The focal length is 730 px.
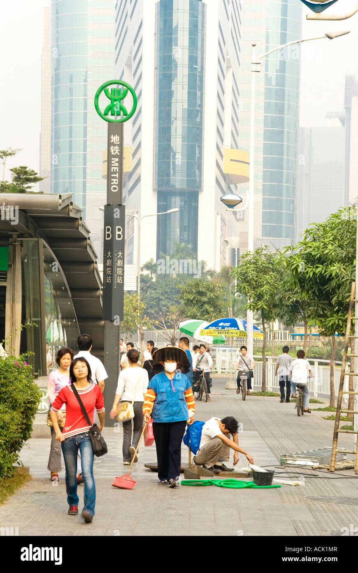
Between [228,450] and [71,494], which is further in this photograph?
[228,450]

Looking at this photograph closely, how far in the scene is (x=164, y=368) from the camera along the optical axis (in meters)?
8.83

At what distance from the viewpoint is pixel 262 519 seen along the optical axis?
669cm

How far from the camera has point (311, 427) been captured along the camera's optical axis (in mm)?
15094

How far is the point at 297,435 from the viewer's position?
13641 millimetres

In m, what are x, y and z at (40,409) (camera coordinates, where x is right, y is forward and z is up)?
(-2.41, 12.67, -2.14)

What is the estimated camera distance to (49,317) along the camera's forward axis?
16.7 m

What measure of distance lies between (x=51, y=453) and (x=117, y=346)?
534 cm

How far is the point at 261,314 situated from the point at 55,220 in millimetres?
13123

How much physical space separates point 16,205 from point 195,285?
145ft

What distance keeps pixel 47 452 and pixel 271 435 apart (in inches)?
177

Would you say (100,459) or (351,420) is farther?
(351,420)

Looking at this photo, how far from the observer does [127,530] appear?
609 centimetres

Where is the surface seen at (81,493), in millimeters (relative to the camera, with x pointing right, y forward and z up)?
(-1051, 7816, -2225)

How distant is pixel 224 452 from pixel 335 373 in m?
14.8

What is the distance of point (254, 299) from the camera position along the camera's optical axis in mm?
26203

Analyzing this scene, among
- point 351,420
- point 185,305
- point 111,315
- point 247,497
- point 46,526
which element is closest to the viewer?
point 46,526

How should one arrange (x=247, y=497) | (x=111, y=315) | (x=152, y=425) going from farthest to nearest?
(x=111, y=315), (x=152, y=425), (x=247, y=497)

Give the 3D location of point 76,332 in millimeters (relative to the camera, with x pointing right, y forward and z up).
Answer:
(-2937, 20781, -1312)

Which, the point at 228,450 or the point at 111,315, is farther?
the point at 111,315

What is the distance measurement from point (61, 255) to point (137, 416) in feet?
28.0

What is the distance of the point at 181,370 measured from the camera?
359 inches

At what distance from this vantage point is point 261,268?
88.1ft
